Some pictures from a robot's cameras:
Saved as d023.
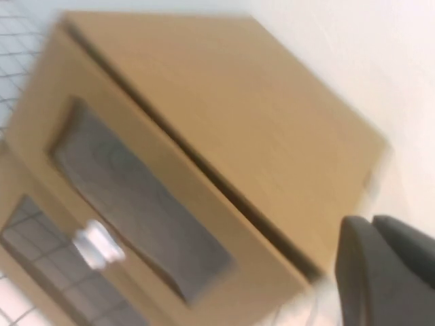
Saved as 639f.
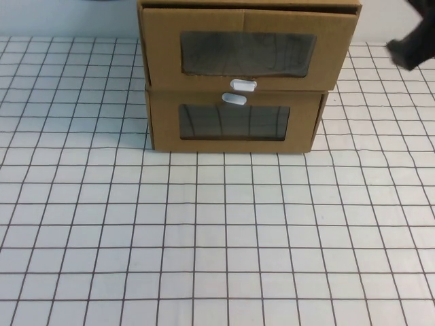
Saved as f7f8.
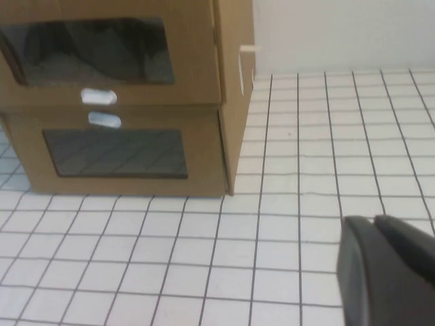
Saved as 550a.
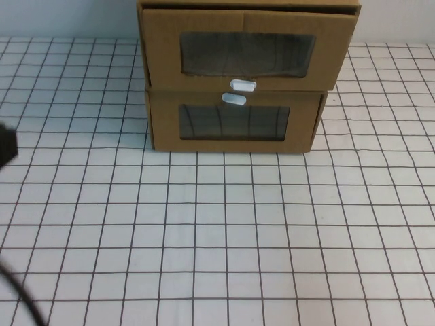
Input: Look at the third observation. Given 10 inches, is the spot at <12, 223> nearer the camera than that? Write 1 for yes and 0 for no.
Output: 0
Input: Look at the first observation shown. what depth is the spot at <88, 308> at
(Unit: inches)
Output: 15.9
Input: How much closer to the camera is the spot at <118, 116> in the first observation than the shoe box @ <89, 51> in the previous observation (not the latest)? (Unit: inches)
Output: 4.5
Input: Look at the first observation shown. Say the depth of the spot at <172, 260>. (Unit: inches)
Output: 12.8
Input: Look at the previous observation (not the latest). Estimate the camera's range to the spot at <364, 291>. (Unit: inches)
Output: 3.6
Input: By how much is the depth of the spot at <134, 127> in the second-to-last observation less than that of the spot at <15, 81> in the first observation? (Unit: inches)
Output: 8.2
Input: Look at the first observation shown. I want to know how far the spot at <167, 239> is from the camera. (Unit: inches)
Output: 12.7
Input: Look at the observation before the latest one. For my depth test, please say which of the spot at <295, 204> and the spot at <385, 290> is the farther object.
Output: spot at <295, 204>
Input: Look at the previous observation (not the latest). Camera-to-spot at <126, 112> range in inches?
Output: 17.7
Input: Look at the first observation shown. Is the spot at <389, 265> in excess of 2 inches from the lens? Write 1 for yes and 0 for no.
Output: 1
